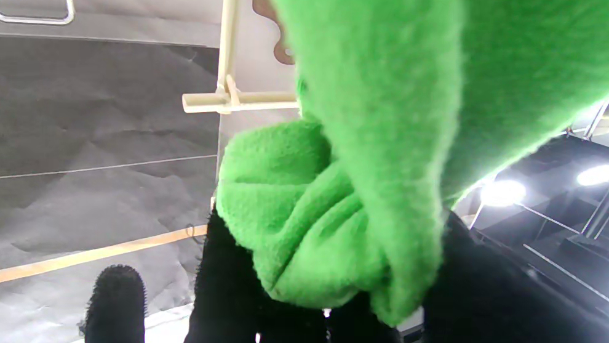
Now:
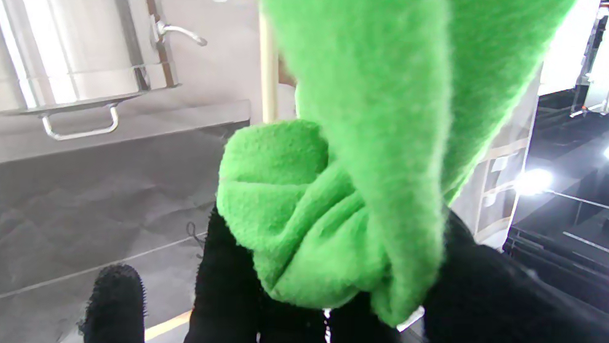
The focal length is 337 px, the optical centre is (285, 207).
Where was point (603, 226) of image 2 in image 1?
[560, 245]
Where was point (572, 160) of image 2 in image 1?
[547, 179]
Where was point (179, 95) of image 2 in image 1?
[146, 1]
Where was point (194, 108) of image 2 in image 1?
[162, 20]
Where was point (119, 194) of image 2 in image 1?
[66, 98]
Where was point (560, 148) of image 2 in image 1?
[539, 166]
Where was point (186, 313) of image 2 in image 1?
[128, 241]
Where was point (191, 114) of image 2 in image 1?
[158, 26]
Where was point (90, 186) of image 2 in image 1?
[34, 82]
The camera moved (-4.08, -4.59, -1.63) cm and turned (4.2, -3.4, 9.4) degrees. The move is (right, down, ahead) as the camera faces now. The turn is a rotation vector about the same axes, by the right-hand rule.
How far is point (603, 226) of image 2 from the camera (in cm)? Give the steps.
Match in image 1: (560, 245)
Lens distortion: small
Corrected for the turn = (560, 245) rotated by (-4.2, 3.4, -9.4) degrees = (602, 223)
Shift in y = 223 - 226 = -3 px, too small to triangulate
Estimated depth ≈ 351.7 cm
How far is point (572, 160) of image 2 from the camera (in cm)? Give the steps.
Match in image 1: (547, 179)
Lens distortion: small
Corrected for the turn = (547, 179) rotated by (-4.2, 3.4, -9.4) degrees = (572, 157)
Shift in y = 157 - 160 = -3 px, too small to triangulate
Estimated depth ≈ 427.5 cm
